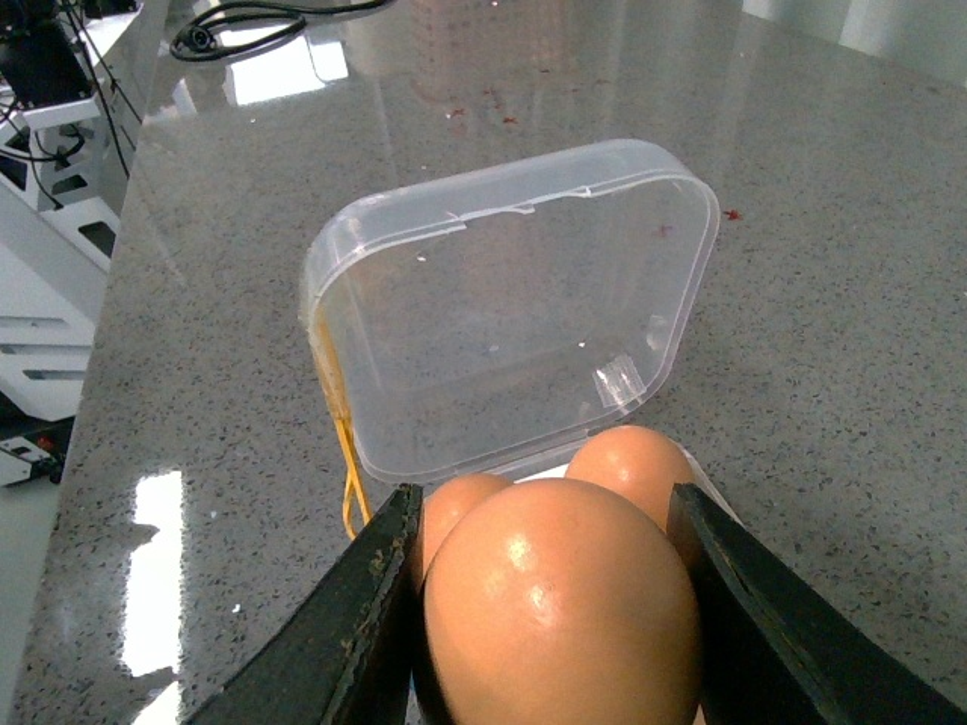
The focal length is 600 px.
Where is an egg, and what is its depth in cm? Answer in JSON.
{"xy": [562, 610], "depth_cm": 7.2}
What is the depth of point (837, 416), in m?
0.254
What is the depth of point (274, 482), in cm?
25.1
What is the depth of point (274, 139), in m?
0.523
